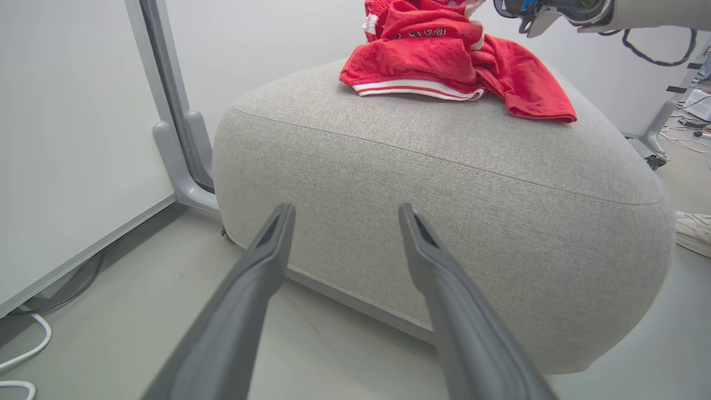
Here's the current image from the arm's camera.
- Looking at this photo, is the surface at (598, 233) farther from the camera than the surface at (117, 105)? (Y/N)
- N
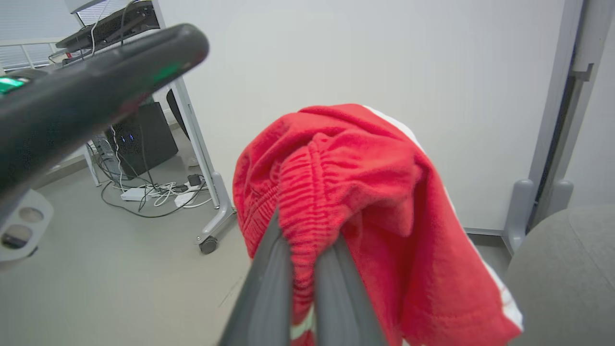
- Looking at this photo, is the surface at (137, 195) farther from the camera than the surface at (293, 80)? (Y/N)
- Y
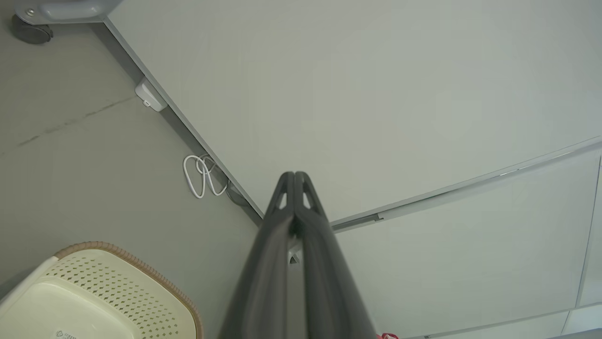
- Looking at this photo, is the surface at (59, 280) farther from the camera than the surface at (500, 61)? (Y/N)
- N
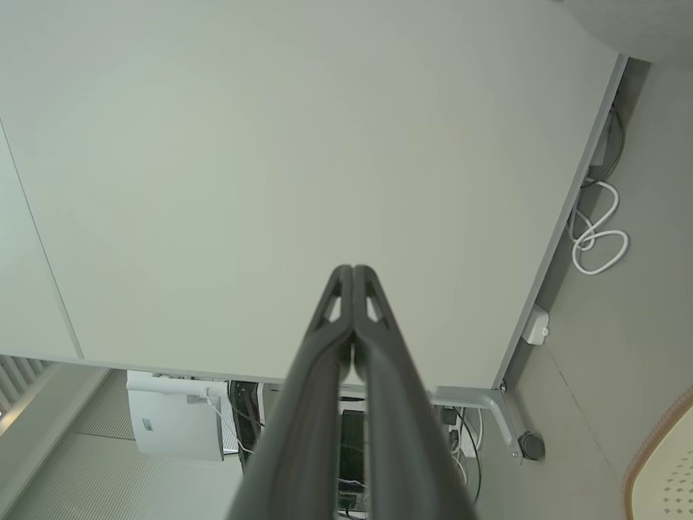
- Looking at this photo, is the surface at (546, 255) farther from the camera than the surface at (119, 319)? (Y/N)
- N
